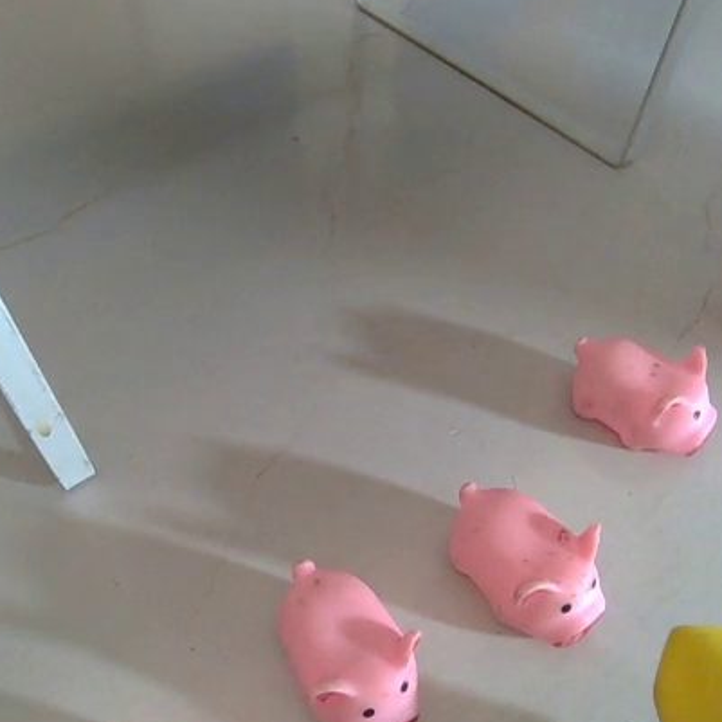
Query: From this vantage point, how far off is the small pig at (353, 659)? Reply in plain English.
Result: That's 0.177 m.
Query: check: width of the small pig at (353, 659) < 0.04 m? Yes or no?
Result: yes
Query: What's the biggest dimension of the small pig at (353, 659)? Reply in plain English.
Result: It's 0.045 m long.
